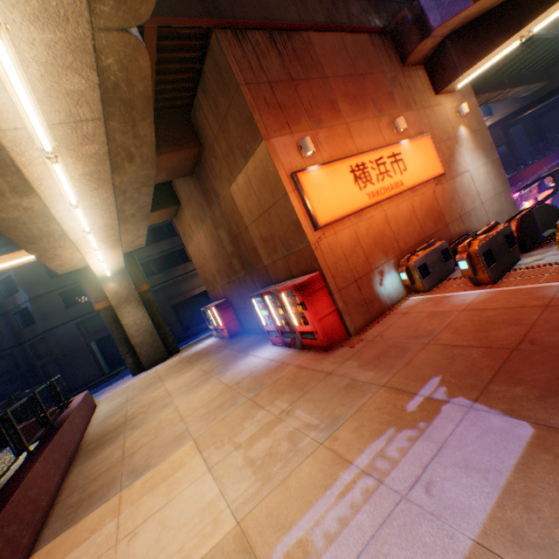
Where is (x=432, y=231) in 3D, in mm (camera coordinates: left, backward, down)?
(-5566, -10148, -1760)

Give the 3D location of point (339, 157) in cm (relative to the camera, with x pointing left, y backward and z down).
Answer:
(-183, -853, -372)

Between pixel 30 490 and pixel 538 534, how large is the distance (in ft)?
26.7

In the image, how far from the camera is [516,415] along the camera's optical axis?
327 centimetres

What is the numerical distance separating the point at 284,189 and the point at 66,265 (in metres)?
12.2

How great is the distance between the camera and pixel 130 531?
427 cm

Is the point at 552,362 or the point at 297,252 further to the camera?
the point at 297,252

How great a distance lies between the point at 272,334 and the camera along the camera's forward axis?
10.1 meters

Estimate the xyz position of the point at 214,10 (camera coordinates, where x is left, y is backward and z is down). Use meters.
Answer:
(1.71, -7.33, -7.05)

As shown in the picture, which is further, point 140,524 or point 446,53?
point 446,53

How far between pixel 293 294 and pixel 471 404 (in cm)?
499

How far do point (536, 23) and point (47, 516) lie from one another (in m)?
18.7

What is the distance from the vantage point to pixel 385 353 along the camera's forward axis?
19.8ft

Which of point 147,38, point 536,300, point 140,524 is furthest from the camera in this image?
point 147,38

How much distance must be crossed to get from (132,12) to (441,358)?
801 centimetres

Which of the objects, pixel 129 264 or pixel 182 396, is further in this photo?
pixel 129 264

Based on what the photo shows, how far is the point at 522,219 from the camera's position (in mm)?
8141

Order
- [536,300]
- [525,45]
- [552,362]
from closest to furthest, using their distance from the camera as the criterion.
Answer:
[552,362] < [536,300] < [525,45]

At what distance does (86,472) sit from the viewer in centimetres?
700

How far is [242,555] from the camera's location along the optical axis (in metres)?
3.12

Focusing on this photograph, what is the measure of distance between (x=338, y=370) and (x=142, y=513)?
4303 mm

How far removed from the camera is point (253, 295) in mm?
9969

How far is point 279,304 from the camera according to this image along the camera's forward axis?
8578mm
